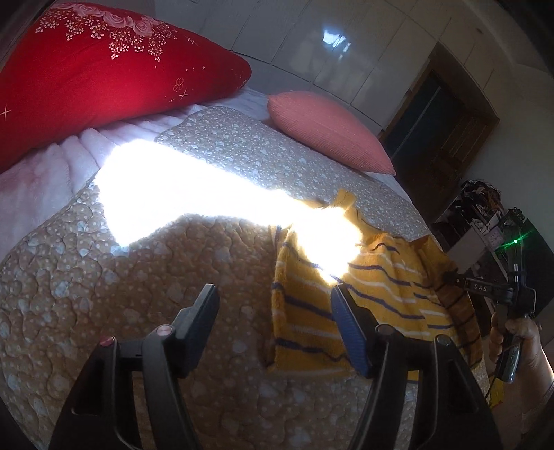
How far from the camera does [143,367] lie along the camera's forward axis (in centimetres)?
5.0

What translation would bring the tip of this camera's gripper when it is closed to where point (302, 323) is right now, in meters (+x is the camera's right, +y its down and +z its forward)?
(0.020, 0.034, 0.017)

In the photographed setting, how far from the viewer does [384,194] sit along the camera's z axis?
0.611 m

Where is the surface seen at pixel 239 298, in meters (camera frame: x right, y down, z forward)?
(-0.030, 0.056, 0.170)

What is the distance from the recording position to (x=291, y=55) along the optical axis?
4.792 ft

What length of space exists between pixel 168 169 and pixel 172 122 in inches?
7.13

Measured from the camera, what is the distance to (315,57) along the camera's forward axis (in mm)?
1448

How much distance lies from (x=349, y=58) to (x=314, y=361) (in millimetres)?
2224

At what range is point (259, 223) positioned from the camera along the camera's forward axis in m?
0.250

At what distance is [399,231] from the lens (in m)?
0.459

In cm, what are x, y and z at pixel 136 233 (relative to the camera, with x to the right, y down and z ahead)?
(-12.2, 0.2, 16.0)

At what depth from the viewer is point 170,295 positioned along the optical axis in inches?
5.60

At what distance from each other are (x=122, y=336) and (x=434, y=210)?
2.844 m

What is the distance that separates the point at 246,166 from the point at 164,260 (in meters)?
0.224

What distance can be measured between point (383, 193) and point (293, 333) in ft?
2.017

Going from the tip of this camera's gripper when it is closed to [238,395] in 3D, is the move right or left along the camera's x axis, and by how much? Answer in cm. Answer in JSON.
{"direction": "left", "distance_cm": 2.5}

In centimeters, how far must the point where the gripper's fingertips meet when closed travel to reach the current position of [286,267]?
4.0

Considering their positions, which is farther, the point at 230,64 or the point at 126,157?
the point at 230,64

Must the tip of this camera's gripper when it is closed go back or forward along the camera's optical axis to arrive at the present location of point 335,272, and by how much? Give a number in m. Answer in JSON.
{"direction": "forward", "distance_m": 0.069}

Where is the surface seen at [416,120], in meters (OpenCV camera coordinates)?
(2.096, -1.640, 2.326)

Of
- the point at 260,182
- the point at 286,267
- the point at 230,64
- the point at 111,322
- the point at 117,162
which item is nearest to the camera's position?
the point at 111,322

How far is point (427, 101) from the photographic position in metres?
2.086

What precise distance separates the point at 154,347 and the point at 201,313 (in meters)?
0.029

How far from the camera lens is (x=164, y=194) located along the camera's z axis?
20.9 centimetres

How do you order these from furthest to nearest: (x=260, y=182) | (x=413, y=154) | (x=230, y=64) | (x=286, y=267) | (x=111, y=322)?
(x=413, y=154)
(x=230, y=64)
(x=260, y=182)
(x=286, y=267)
(x=111, y=322)

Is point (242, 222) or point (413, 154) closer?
point (242, 222)

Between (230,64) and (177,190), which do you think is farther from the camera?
(230,64)
